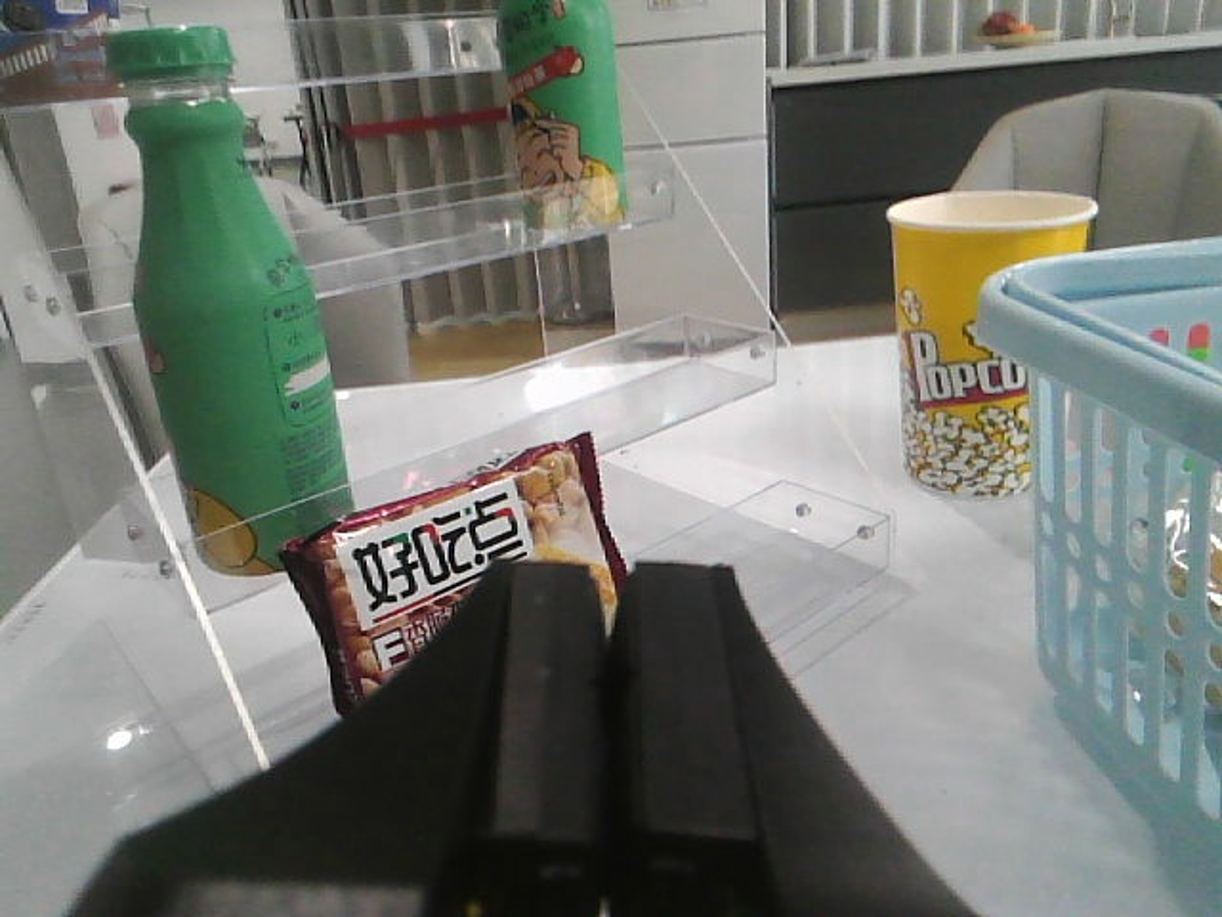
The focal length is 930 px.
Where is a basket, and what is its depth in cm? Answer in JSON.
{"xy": [1114, 329], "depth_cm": 30.4}
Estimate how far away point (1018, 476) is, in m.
0.600
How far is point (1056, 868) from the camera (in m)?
0.338
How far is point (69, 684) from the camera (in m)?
0.498
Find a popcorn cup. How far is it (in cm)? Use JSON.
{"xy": [965, 411], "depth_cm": 58.7}
